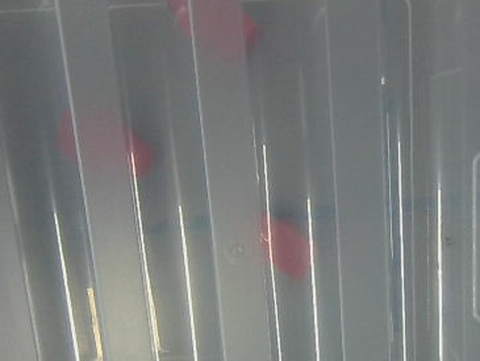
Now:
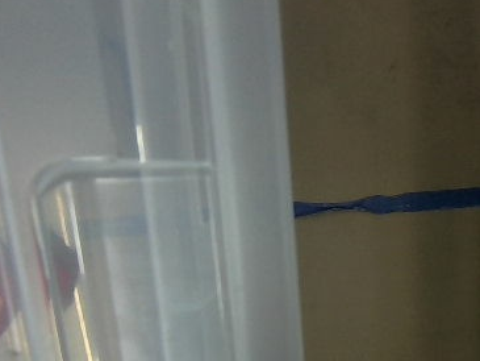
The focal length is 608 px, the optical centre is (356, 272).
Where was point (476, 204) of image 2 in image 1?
out of view
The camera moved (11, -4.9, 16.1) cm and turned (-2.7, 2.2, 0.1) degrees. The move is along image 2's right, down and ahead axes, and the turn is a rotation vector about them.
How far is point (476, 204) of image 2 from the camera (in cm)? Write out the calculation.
Match in image 1: out of view, so can't triangulate
Estimated depth ≈ 31.5 cm
